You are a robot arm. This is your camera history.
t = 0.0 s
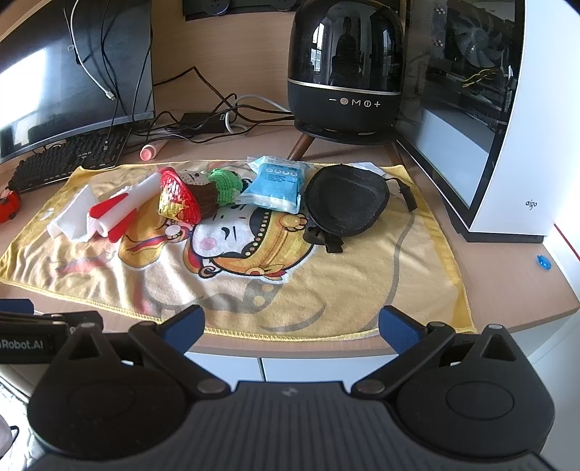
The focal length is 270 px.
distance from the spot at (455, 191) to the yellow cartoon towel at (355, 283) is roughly 22cm
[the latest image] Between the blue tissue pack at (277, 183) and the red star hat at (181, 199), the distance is 12cm.
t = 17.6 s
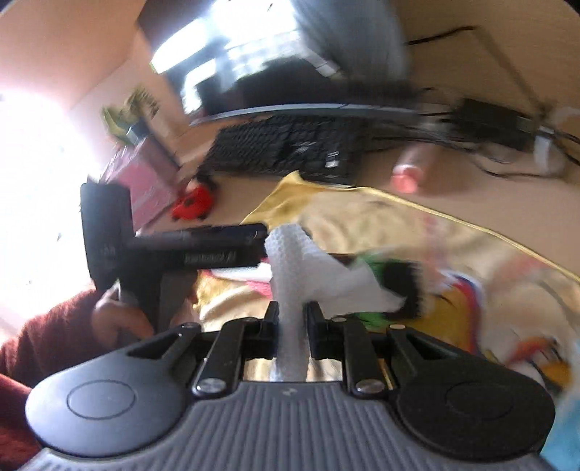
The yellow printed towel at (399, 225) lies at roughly 28cm from the camera.
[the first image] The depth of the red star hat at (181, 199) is 28cm.
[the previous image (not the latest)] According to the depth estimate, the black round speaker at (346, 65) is 34cm from the camera.
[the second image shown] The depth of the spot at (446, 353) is 7cm.
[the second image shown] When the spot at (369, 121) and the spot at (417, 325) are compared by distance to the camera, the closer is the spot at (417, 325).
